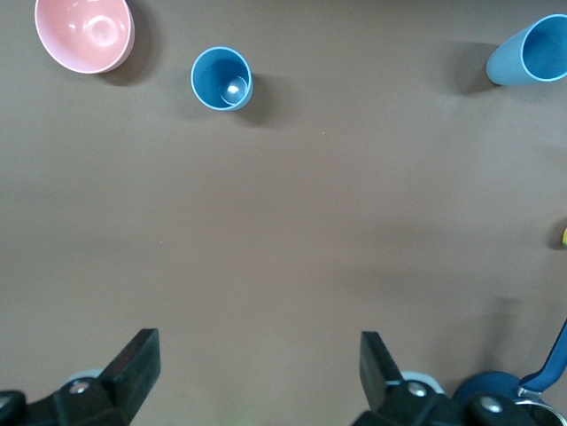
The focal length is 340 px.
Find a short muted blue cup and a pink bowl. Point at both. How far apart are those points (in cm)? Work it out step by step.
Short muted blue cup: at (221, 74), depth: about 52.6 cm
Pink bowl: at (87, 35), depth: about 52.0 cm
Difference in the image plane: about 21.4 cm
Depth difference = 52.6 - 52.0 = 0.6 cm
Straight-line distance = sqrt(difference in the image plane^2 + depth difference^2) = sqrt(21.4^2 + 0.6^2) = 21.4 cm
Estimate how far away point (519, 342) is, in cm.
63.3
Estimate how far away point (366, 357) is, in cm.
13.6
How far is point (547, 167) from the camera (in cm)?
56.3
